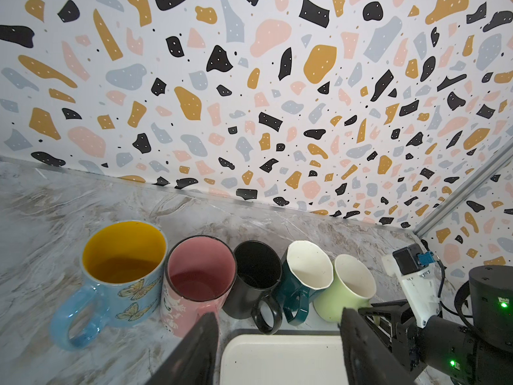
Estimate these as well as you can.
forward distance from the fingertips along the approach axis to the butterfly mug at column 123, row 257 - 7 inches
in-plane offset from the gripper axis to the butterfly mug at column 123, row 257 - left: 8 inches, down: 4 inches
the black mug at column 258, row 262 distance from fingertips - 12 inches
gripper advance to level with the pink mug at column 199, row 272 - 8 inches
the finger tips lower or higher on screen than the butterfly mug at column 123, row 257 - lower
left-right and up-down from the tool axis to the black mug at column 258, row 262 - left: 1 inch, down: 7 inches
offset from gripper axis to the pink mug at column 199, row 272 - left: 5 inches, down: 7 inches
